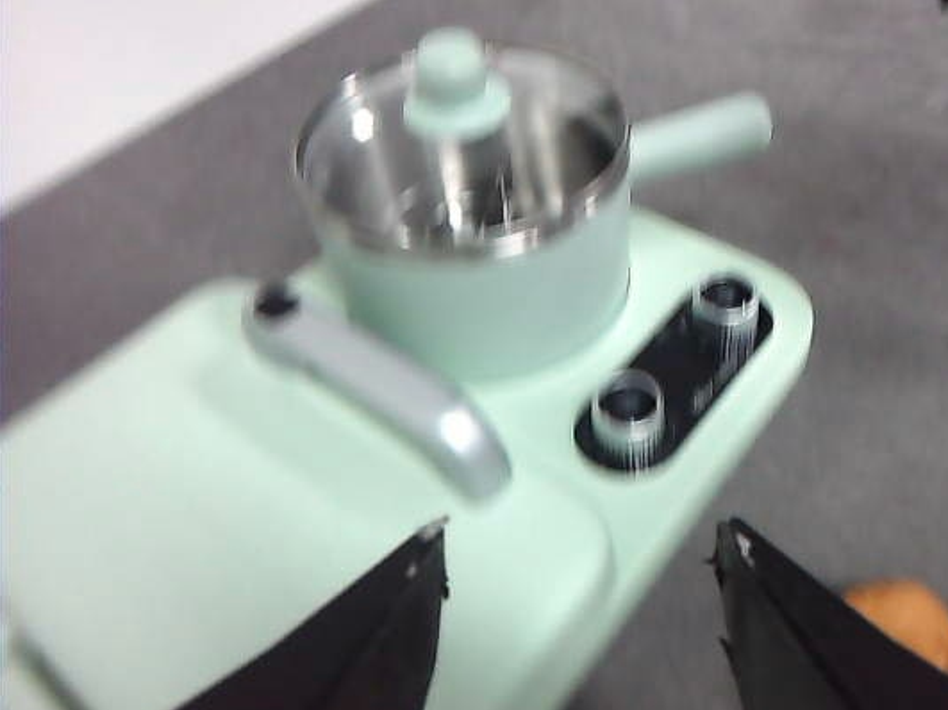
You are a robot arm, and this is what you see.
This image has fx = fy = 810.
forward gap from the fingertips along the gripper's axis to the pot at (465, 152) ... 28.1 centimetres.
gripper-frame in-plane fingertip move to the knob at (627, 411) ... Right 1.9 centimetres; down 8.1 centimetres.
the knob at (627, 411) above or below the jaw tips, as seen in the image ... Above.
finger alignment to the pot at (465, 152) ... Left 5.6 centimetres; up 2.7 centimetres.
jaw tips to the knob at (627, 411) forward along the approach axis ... 22.8 centimetres.
